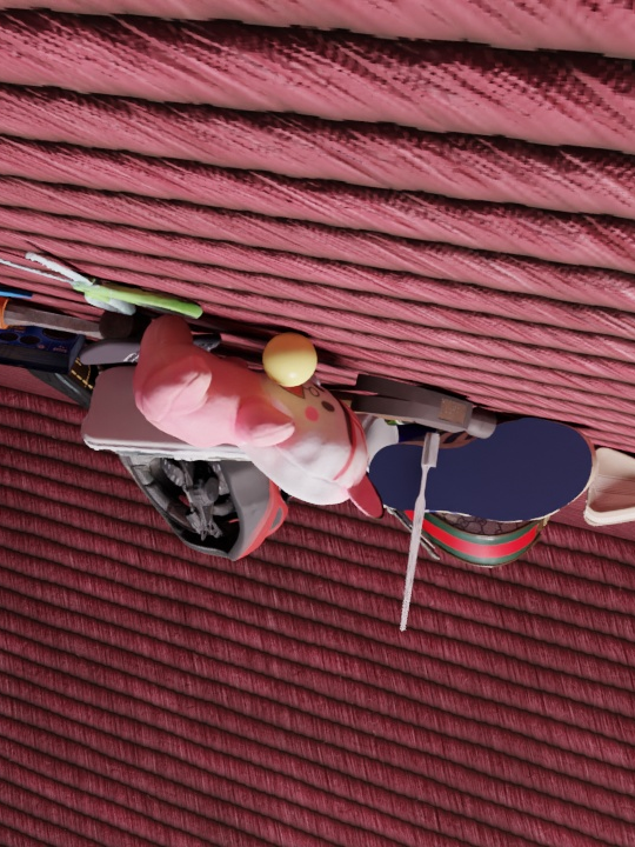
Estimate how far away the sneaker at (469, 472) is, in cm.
100.1
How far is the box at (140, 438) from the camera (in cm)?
96.9
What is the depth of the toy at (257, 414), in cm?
84.7
